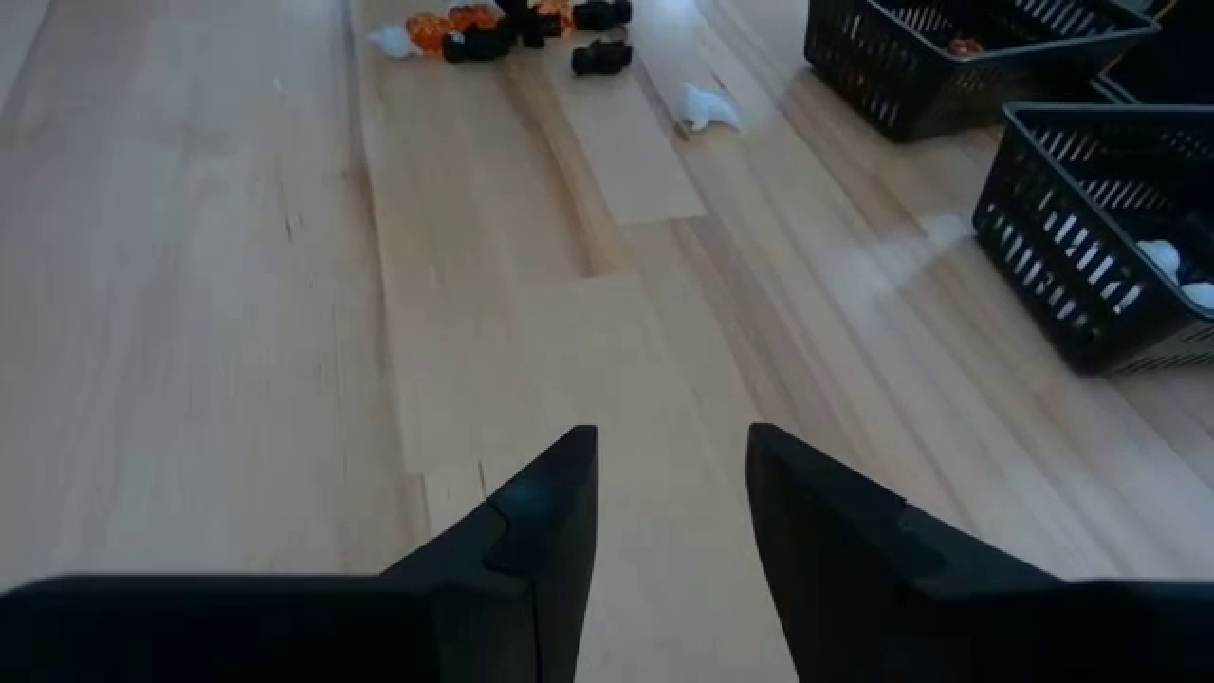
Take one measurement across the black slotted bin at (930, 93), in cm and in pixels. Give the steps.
True span ≈ 14.8 cm
Opposite edges: (818, 71), (1099, 71)
Span in pixels = 1099 − 818 = 281 px
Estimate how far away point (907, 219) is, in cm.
27.9
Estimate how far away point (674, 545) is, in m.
0.174
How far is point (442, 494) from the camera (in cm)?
17.5
